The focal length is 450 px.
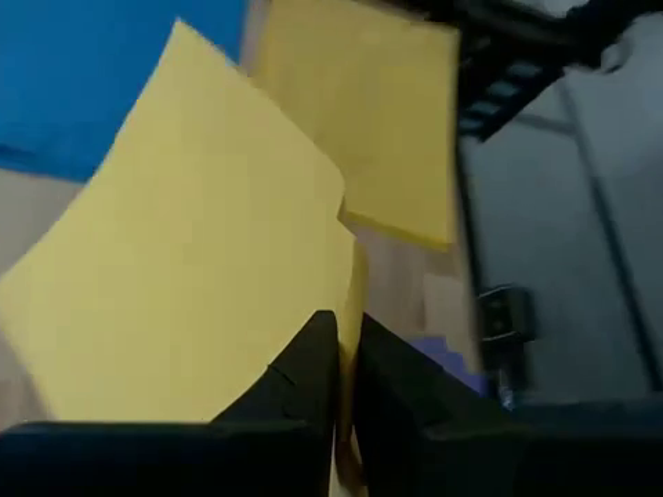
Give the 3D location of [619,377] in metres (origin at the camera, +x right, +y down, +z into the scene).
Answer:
(0.960, 0.433, 1.564)

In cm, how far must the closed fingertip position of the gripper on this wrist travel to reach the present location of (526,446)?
7.5

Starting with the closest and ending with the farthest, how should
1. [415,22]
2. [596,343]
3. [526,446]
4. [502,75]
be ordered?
[526,446], [415,22], [502,75], [596,343]

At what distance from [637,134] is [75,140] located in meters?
2.57

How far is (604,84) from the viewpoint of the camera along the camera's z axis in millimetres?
2329

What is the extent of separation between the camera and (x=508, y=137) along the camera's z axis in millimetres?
1886

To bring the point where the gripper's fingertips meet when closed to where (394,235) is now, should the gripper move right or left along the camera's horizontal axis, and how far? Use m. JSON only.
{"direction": "right", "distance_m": 0.059}

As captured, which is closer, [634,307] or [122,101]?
[122,101]

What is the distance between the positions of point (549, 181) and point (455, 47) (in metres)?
1.44

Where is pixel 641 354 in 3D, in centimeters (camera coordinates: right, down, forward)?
(108.6, 37.2, 164.9)

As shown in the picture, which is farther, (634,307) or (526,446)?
(634,307)

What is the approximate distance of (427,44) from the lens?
586 mm

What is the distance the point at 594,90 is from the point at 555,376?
5.012ft

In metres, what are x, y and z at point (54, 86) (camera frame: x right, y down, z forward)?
(-0.239, -0.141, 0.366)

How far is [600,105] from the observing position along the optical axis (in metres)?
2.24

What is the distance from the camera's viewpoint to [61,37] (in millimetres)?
387

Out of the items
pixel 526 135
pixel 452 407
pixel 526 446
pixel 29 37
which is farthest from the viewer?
pixel 526 135

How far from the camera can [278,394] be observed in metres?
0.06

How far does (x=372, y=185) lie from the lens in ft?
1.49

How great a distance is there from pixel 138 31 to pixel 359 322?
443mm

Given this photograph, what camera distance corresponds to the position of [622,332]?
5.447ft

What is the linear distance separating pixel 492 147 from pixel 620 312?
2.518ft

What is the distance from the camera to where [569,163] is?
1.96m

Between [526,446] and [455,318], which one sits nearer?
[526,446]

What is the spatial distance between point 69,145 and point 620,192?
7.238 feet

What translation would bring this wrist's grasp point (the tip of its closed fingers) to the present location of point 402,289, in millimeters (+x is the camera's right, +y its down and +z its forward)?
(64, 18, 309)

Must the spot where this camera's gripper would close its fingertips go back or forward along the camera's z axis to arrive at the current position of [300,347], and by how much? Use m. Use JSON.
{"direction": "back", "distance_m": 0.028}
